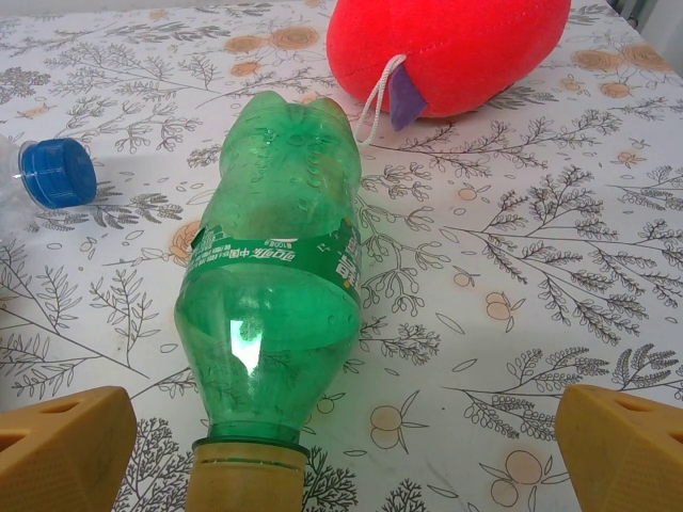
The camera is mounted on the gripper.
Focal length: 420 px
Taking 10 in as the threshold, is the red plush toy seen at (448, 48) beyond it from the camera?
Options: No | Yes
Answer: No
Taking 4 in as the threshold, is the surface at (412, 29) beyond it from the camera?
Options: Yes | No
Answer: Yes
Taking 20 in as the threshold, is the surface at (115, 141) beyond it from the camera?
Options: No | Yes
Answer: No
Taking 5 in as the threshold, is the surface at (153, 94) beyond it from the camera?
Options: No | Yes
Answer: Yes
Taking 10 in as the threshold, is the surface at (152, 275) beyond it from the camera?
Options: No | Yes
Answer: No
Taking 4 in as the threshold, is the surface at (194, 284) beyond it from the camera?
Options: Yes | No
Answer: Yes
